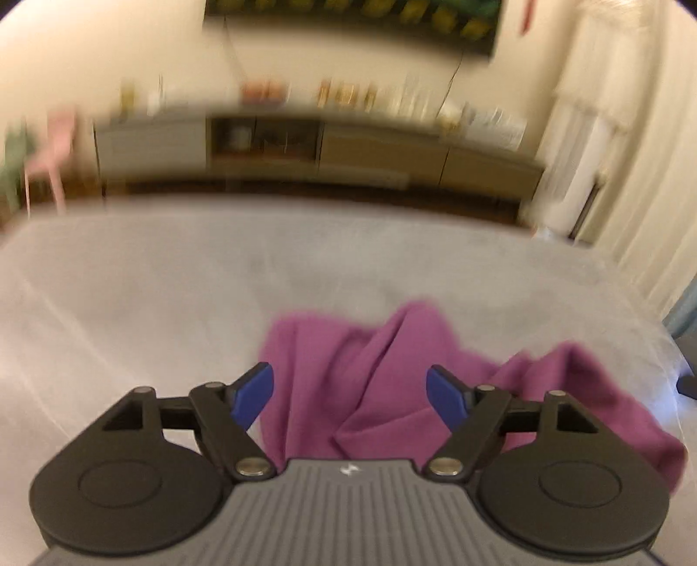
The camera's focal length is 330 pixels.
depth at the spot at (x=576, y=232) - 160.4cm
nearer to lens (the spot at (x=172, y=44) / the spot at (x=229, y=228)) - the spot at (x=229, y=228)
estimated depth of the spot at (x=102, y=201) - 118.0cm
more remote of the spot at (x=168, y=321) and the spot at (x=255, y=156) - the spot at (x=255, y=156)
distance from the spot at (x=102, y=201) to the spot at (x=439, y=211) - 166.0cm
distance camera to the spot at (x=439, y=211) - 149.0cm
measured distance the spot at (x=172, y=44) to the spot at (x=255, y=156) - 78.4cm
